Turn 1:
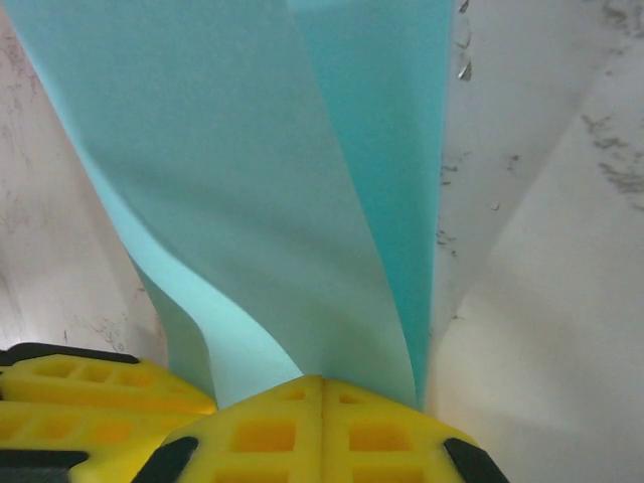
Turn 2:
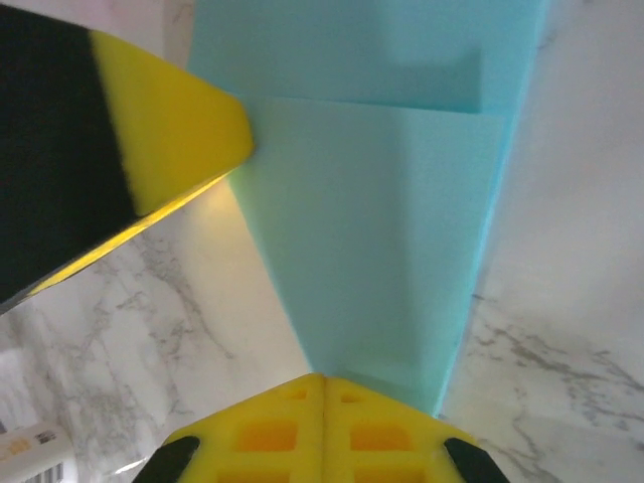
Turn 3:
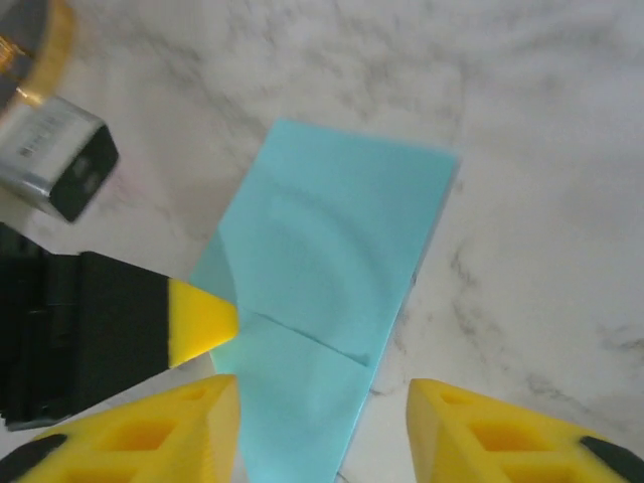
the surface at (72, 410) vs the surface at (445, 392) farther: The surface at (72, 410).
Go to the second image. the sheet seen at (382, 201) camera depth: 8.5 centimeters.
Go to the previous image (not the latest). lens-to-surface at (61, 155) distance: 7.1 centimeters.
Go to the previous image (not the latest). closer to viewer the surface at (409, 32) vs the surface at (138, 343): The surface at (409, 32).
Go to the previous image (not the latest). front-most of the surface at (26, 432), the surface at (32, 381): The surface at (26, 432).
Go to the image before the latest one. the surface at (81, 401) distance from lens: 22.0 centimeters.
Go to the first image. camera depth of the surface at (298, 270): 8.3 centimeters.
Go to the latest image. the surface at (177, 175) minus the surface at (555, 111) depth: 9.6 centimeters.
